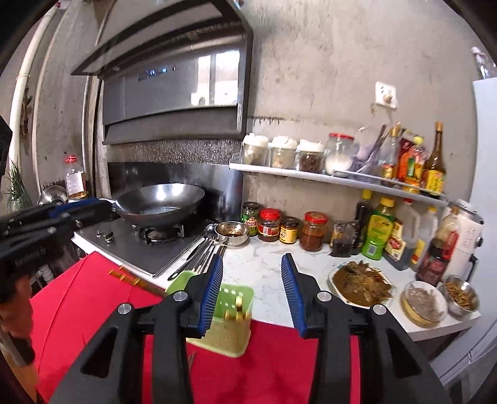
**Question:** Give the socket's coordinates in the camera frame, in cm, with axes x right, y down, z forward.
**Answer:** (48.9, -43.0, 46.3)

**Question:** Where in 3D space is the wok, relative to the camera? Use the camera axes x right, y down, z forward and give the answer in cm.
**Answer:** (-37.8, -2.8, 76.6)

